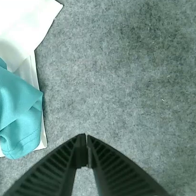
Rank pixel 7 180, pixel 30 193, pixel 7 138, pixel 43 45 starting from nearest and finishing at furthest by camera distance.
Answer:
pixel 30 193
pixel 7 138
pixel 43 45
pixel 7 180

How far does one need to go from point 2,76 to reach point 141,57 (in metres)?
0.144

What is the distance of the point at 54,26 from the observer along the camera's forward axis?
0.780 feet

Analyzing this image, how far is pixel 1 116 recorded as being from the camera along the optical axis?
0.673 ft

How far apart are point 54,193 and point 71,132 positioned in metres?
0.171

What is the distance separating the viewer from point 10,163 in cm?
26.2

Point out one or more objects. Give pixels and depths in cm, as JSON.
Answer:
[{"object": "white shirt", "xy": [0, 22], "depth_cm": 20.8}]

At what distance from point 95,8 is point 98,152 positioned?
0.176 meters

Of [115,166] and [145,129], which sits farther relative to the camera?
[145,129]

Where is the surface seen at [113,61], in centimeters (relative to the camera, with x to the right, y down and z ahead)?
(1.7, -4.1, 23.8)

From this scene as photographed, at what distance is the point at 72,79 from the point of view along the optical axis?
243 millimetres

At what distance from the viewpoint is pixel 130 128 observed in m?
0.247

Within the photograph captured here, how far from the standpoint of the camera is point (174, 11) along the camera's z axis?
22.8cm

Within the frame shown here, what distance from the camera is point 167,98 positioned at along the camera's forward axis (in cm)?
24.0

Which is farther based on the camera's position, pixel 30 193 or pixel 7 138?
pixel 7 138

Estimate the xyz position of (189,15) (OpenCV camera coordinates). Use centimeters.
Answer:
(9.7, -8.8, 22.8)

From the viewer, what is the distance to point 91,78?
9.54 inches

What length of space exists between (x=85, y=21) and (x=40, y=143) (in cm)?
14.6
